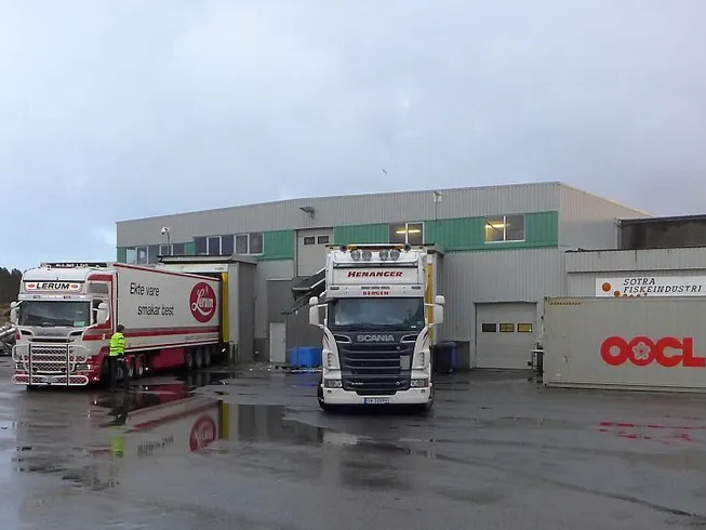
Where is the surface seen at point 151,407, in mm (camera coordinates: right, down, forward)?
(-4671, 3309, 19290)

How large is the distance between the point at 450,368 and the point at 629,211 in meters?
11.8

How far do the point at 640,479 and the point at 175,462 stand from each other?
645 cm

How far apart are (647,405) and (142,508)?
558 inches

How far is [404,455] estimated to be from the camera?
40.4 ft

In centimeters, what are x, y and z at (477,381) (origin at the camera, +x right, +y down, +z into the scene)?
(402, 376, 2634)

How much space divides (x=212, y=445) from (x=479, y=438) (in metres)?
4.52

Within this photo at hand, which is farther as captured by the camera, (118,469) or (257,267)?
(257,267)

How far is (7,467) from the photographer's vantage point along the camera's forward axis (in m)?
11.4

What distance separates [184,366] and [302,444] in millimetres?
17598

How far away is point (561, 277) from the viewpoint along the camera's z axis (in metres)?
30.0

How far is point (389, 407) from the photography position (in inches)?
729

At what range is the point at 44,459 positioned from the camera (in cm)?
1217

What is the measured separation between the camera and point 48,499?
9489 millimetres

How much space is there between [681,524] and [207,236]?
110 ft

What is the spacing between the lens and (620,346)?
75.0 ft

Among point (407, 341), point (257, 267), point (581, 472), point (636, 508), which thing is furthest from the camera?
point (257, 267)

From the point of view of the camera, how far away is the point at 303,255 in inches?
1430

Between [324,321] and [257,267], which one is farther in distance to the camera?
[257,267]

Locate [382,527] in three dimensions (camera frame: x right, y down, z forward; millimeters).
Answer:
(292, 2603, 8135)

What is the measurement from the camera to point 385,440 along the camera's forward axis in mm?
13848

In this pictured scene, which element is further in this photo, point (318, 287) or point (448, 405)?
point (318, 287)

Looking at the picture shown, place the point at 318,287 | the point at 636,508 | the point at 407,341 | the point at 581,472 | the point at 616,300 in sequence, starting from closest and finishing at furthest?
the point at 636,508 → the point at 581,472 → the point at 407,341 → the point at 616,300 → the point at 318,287
